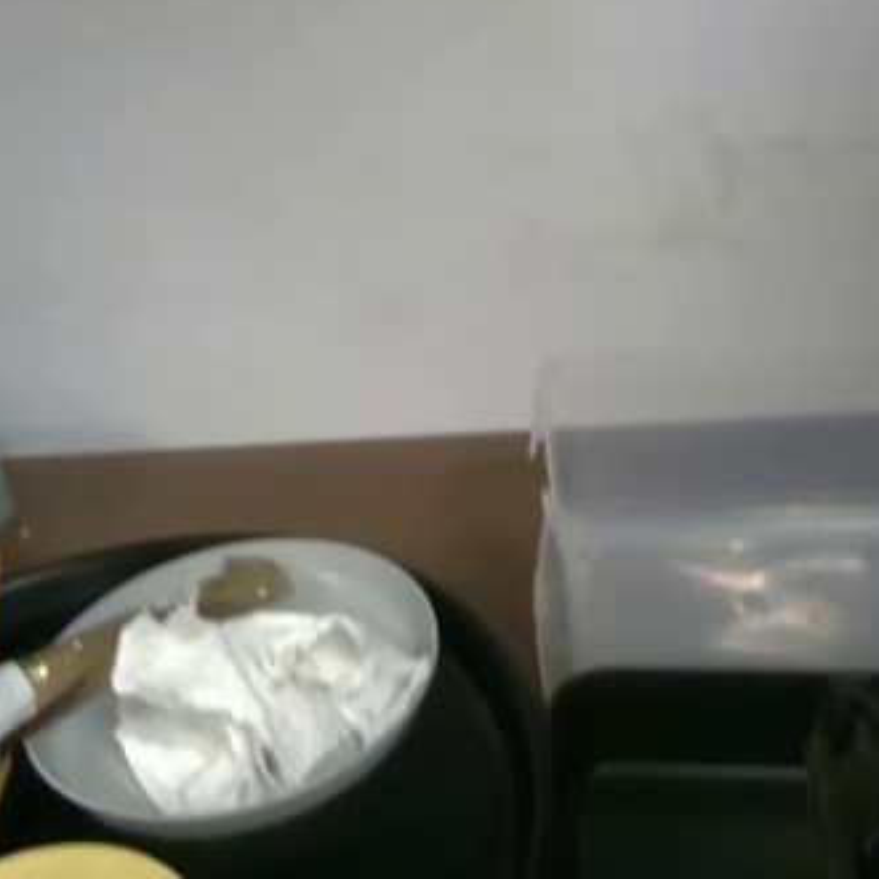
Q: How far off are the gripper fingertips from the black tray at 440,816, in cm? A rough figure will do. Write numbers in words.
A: twenty-six centimetres
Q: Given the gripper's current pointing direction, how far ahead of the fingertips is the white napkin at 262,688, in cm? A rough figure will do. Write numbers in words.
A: eighteen centimetres
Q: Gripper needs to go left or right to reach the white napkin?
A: left
